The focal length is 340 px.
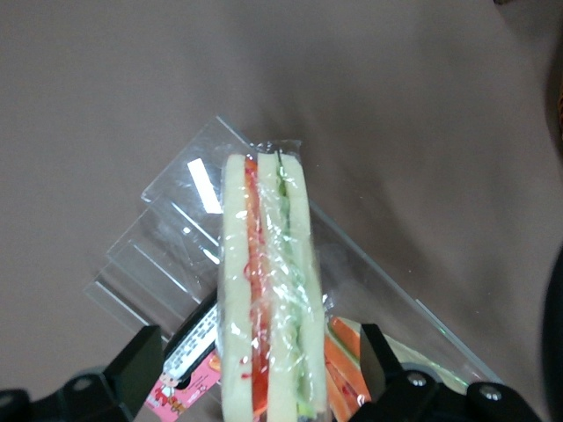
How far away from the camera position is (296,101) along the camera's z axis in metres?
0.368

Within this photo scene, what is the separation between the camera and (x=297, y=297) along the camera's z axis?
170 millimetres

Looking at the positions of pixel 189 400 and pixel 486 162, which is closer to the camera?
pixel 189 400

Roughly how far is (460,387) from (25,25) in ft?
1.746

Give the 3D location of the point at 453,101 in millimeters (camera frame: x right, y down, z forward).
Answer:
(186, -122, 372)

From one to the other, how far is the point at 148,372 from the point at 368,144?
32.0 cm

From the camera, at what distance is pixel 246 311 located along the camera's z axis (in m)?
0.164

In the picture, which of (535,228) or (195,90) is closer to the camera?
(195,90)

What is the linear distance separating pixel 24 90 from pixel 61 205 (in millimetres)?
127

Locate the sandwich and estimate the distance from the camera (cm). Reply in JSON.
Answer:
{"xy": [268, 300], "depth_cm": 16.7}

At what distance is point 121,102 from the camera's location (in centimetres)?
36.3

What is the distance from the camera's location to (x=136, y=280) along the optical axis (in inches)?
15.53

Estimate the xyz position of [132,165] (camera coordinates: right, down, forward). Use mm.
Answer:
(-170, -51, 374)

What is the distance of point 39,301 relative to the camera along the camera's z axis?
1.302 ft

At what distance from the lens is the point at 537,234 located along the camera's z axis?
1.308ft

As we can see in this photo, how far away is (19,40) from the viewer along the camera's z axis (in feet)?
1.154

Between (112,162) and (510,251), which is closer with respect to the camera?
(112,162)

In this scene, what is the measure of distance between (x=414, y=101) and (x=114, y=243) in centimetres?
37.4
